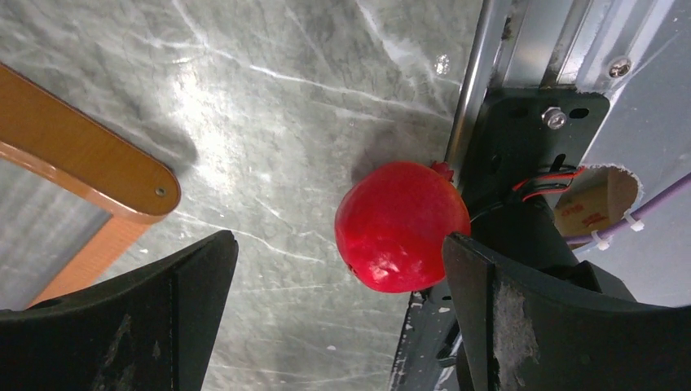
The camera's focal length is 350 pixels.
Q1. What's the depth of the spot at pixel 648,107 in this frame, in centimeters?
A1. 20.1 cm.

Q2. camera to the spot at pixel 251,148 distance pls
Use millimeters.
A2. 209 mm.

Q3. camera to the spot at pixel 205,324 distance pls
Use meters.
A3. 0.117 m.

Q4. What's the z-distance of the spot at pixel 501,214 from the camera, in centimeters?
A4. 22.1 cm.

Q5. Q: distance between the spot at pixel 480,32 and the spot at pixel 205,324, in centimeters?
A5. 17.5 cm.

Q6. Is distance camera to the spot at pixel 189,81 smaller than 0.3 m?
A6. Yes.

